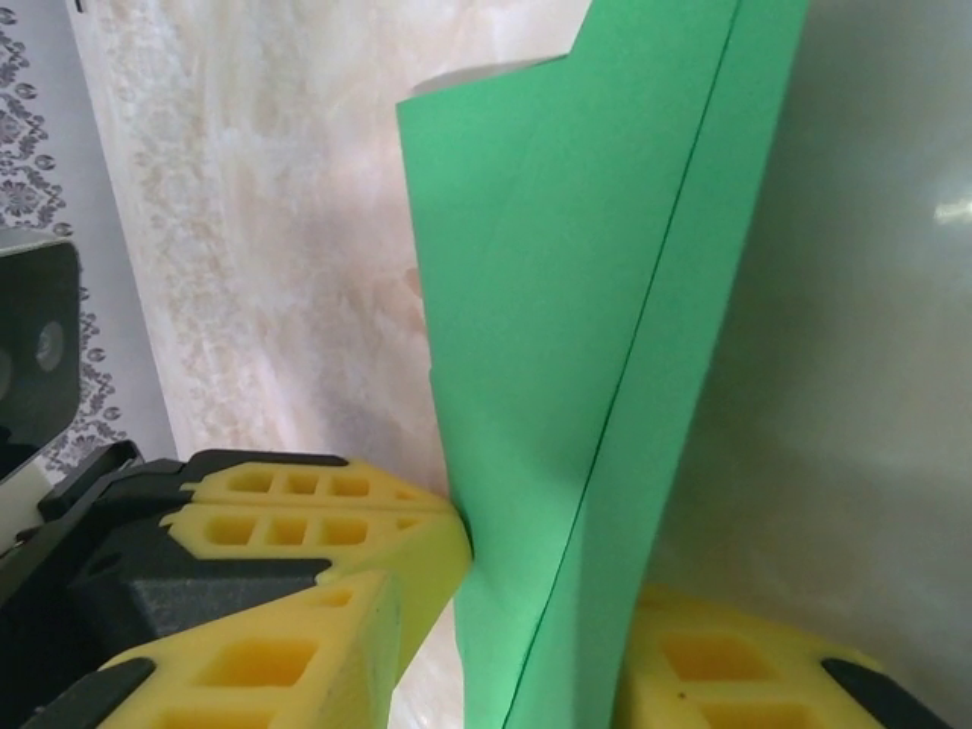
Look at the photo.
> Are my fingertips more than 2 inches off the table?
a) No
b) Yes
a
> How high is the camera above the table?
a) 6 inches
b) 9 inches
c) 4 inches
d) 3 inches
d
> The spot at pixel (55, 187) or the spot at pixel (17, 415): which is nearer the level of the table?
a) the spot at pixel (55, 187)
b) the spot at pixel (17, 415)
a
